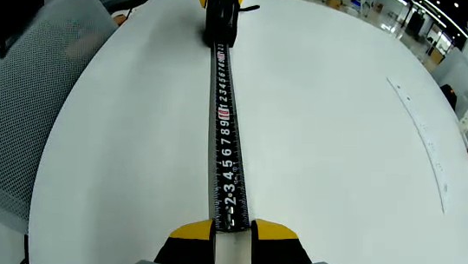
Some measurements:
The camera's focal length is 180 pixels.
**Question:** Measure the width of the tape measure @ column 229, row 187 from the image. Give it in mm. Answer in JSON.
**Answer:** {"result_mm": 25}

